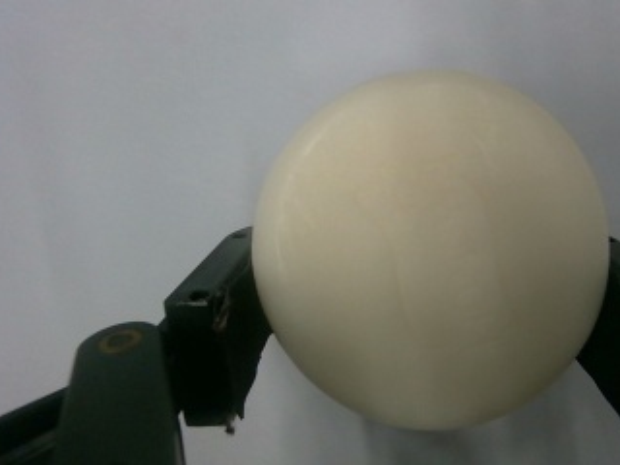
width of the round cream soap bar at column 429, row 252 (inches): 2.2
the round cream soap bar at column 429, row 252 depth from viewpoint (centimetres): 6.0
